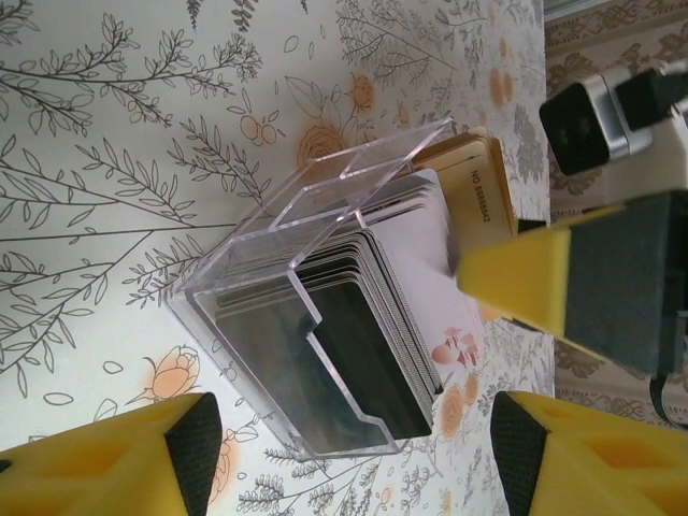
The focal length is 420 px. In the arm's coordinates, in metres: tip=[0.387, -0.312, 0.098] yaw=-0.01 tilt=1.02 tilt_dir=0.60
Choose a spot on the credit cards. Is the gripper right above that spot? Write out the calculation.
Credit cards: at (376, 290)
Spot straight below the gripper: (166, 370)
Offset right in the image ≈ 0.041 m
Offset up in the image ≈ 0.026 m
Image right, in the arm's axes = (cos(yaw), sin(yaw)) = (cos(-0.01), sin(-0.01)) = (1.000, -0.010)
Image up, in the arm's axes = (-sin(yaw), cos(yaw)) = (0.010, 1.000)
Move = offset right × image right + offset up × image up = 0.041 × (1.000, -0.010) + 0.026 × (0.010, 1.000) = (0.041, 0.026) m
Target = tip + move = (0.387, -0.312) + (0.041, 0.026) = (0.428, -0.286) m
Length of the move = √(0.041² + 0.026²) = 0.049 m
Lined up (within 0.02 m)? 0.049 ≥ 0.02, so no
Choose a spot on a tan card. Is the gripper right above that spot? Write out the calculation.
Tan card: at (478, 191)
Spot straight below the gripper: (166, 370)
Offset right in the image ≈ 0.098 m
Offset up in the image ≈ 0.067 m
Image right, in the arm's axes = (cos(yaw), sin(yaw)) = (cos(-0.01), sin(-0.01)) = (1.000, -0.010)
Image up, in the arm's axes = (-sin(yaw), cos(yaw)) = (0.010, 1.000)
Move = offset right × image right + offset up × image up = 0.098 × (1.000, -0.010) + 0.067 × (0.010, 1.000) = (0.099, 0.066) m
Target = tip + move = (0.387, -0.312) + (0.099, 0.066) = (0.486, -0.246) m
Length of the move = √(0.099² + 0.066²) = 0.119 m
Lined up (within 0.02 m)? 0.119 ≥ 0.02, so no
